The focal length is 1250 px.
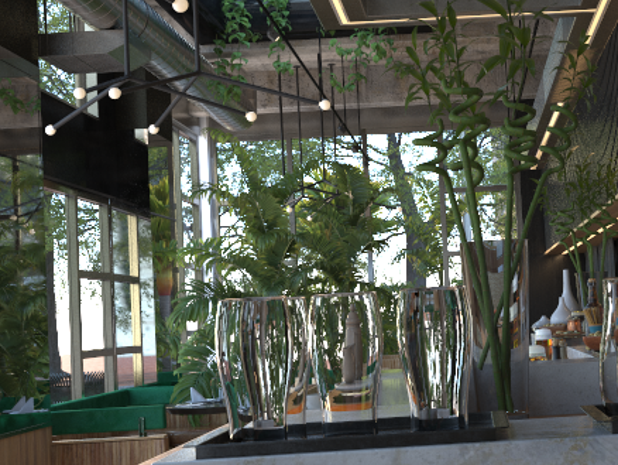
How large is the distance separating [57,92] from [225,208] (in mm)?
5735

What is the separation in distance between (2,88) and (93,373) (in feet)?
12.5

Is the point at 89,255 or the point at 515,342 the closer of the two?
the point at 515,342

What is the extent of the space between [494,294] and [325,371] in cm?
181

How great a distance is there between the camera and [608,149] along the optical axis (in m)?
8.26

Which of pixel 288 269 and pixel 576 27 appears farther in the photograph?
pixel 288 269

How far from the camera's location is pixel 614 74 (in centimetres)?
779

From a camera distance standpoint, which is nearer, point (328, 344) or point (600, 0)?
point (328, 344)

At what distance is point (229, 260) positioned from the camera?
12.4 m

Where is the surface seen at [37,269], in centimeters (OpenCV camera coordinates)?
(-184, 25, 902)

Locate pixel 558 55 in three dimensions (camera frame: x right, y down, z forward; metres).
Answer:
(0.97, -0.69, 4.84)

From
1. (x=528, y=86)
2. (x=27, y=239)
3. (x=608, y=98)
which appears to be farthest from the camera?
(x=528, y=86)

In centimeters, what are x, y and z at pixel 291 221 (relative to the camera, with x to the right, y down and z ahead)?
(-21, -15, 1625)

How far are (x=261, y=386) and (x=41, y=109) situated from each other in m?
8.81

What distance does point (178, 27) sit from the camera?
483 inches

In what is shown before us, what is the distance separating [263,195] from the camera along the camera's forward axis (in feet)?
40.6

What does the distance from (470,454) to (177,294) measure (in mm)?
10720

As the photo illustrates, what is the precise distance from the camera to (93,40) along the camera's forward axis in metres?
9.17

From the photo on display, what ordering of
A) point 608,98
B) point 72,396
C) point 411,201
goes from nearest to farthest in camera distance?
point 608,98, point 72,396, point 411,201

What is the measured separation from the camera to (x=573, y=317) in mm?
7062

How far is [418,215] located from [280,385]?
1446 cm

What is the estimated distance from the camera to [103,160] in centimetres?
1180

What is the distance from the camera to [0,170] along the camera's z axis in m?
8.44
